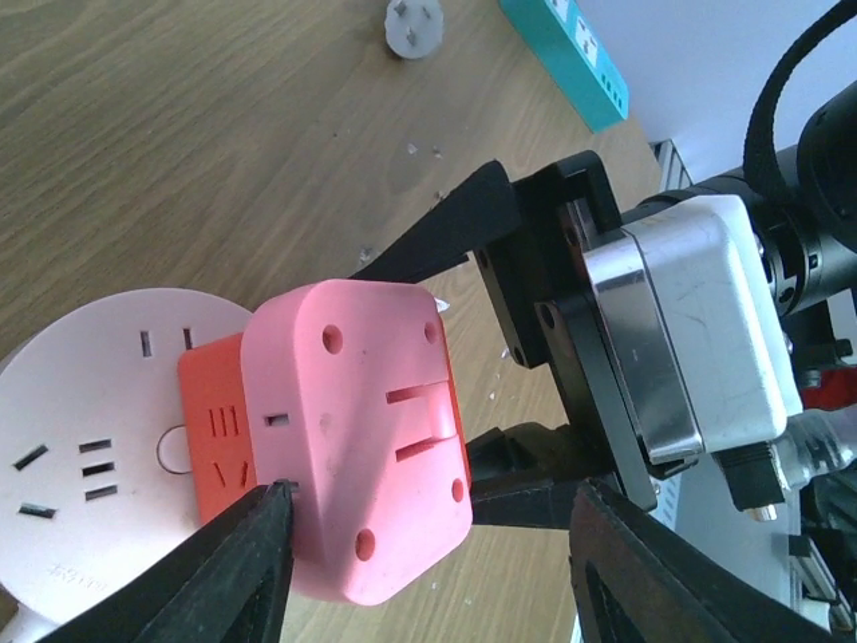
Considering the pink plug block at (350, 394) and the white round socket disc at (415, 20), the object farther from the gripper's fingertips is the white round socket disc.
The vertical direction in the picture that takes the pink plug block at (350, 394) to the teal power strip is up.
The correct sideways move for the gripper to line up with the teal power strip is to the right.
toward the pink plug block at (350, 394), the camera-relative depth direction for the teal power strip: closer
